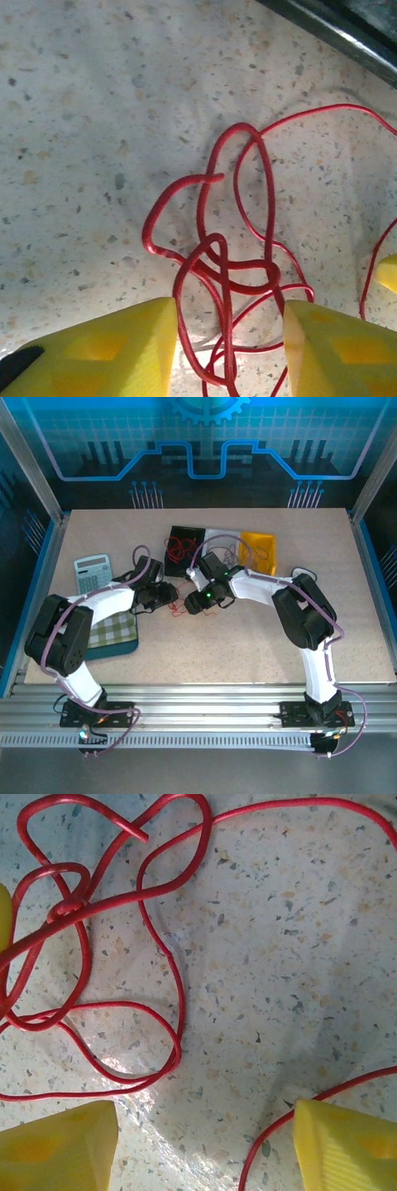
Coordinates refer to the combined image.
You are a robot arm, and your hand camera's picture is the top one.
lateral and vertical gripper move to the black tray at pixel (391, 71) ... 6 centimetres right and 6 centimetres up.
fingers to the black tray at pixel (391, 71) forward along the gripper's pointing direction ... 6 centimetres.
